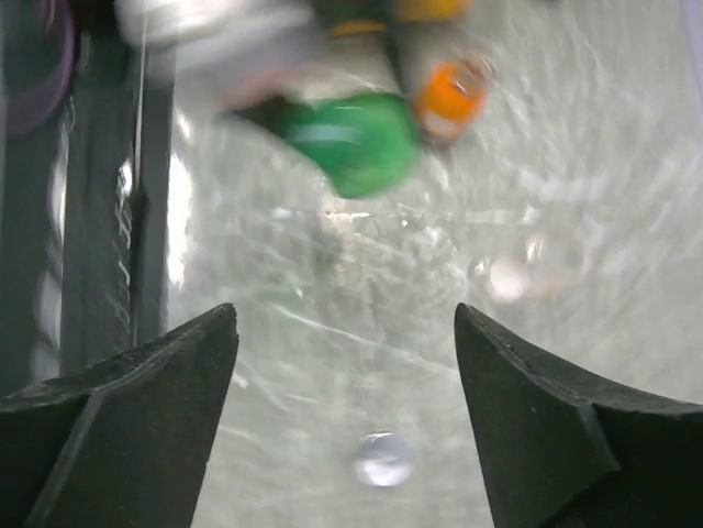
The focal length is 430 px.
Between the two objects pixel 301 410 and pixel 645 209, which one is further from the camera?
pixel 645 209

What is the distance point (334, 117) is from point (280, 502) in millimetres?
386

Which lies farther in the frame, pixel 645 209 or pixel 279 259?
pixel 645 209

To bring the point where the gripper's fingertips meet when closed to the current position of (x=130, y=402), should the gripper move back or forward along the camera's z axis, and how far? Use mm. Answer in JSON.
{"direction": "back", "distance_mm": 69}

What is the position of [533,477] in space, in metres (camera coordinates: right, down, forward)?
(0.033, 0.041, 0.080)

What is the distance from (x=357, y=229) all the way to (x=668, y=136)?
48.3 cm

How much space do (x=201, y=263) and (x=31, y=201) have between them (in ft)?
0.552

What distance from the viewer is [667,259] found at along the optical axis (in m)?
0.574

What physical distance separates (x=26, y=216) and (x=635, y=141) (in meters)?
0.738

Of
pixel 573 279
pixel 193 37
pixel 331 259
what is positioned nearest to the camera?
pixel 193 37

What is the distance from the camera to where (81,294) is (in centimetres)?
40.9

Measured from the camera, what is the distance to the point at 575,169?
564 millimetres

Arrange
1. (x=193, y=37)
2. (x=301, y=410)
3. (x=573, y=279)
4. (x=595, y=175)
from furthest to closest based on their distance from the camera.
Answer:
(x=595, y=175), (x=573, y=279), (x=301, y=410), (x=193, y=37)

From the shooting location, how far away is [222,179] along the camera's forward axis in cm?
45.9

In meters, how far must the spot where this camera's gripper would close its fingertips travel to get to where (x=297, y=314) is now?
0.312

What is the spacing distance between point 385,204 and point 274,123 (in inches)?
12.87

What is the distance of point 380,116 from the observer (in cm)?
20.7

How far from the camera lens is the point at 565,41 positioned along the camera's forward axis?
59.7 centimetres

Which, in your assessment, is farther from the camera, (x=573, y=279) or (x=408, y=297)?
(x=573, y=279)

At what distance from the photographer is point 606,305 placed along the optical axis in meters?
0.541

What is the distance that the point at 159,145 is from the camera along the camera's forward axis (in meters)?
0.455

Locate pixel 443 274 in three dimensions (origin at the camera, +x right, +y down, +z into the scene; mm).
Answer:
(96, 15, 498)

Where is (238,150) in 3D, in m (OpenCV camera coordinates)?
(-0.131, -0.121, 0.468)

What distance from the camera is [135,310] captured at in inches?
16.68

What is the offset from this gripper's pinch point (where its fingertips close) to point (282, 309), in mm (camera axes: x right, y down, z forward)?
(-75, 32, 301)

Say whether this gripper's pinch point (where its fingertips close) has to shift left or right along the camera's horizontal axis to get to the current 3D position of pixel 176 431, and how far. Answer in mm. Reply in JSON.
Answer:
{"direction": "left", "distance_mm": 37}

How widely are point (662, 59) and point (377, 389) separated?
25.02 inches
